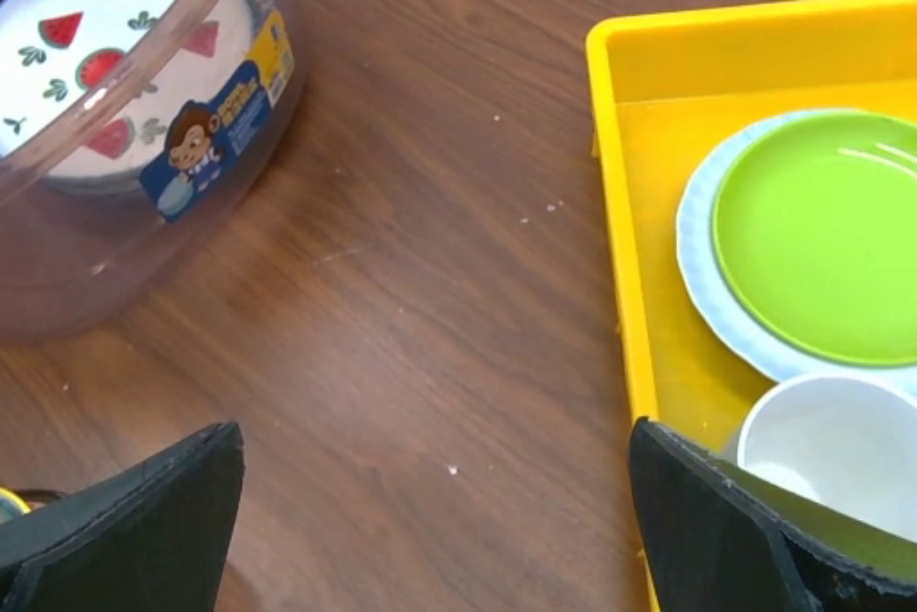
(1) With the gripper held still, toward which side of the image should the white cup located at (842, 440) be moved to come in line with it?
Solution: Left
(2) Would the plate located at (858, 223) need to be moved right to sit directly in line with the unmoving gripper? True or false?
Solution: False
(3) To land on the plate located at (858, 223), should the white cup located at (842, 440) move up or down on screen?
Solution: Up
